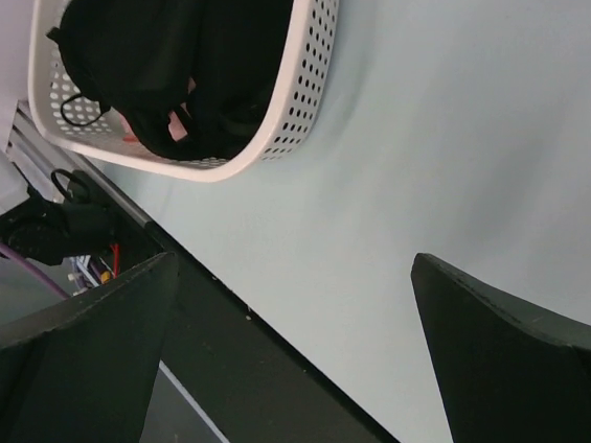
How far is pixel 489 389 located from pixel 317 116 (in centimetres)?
28.9

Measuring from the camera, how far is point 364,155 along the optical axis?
32.8 cm

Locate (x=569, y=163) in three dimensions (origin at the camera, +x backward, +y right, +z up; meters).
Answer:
(-0.251, 0.170, 0.036)

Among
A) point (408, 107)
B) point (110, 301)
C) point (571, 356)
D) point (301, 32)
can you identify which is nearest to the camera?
point (571, 356)

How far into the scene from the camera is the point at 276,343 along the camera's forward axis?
1.241 ft

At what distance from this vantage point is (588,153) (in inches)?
9.68

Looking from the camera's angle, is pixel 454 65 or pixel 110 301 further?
pixel 454 65

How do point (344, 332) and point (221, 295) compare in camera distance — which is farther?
point (221, 295)

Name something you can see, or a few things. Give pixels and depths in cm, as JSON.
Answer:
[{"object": "bra", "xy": [167, 45], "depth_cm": 31.9}, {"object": "black base rail", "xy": [272, 379], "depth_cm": 37.9}]

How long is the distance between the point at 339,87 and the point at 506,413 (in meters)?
0.296

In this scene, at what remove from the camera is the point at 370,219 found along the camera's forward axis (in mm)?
325

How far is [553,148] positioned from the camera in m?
0.256

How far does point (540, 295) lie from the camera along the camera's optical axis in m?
0.262

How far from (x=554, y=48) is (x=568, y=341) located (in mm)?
253

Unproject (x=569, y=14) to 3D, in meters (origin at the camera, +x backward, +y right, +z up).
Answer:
(-0.250, 0.171, 0.129)

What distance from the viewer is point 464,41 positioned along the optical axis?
0.929 ft

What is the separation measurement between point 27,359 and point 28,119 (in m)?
0.709

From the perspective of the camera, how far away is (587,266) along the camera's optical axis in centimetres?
24.8
